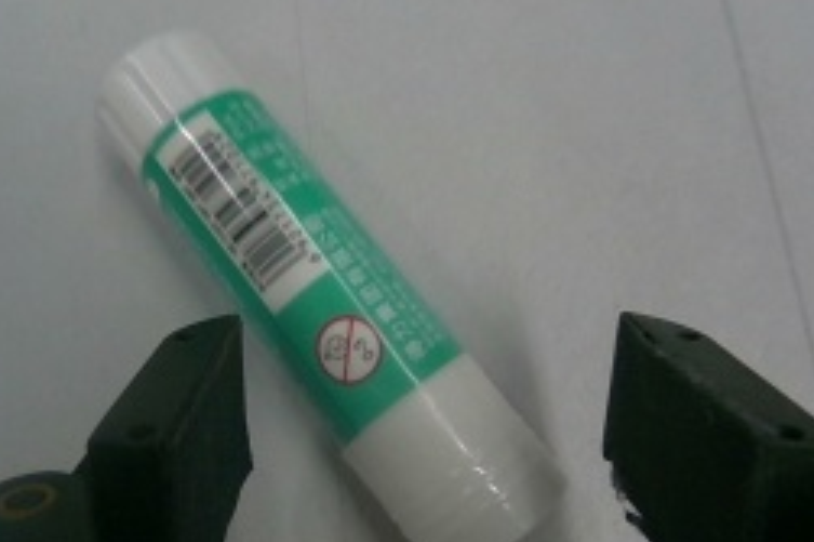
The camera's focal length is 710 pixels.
Can you estimate how wide the green glue stick located at column 445, row 452 actually is? I need it in inches. Just the number.
0.9
Length of the green glue stick located at column 445, row 452 (longest side)? I need it in inches. Just the number.
3.8
Give me the depth of the green glue stick located at column 445, row 452. I need it in inches. Just the number.
4.0
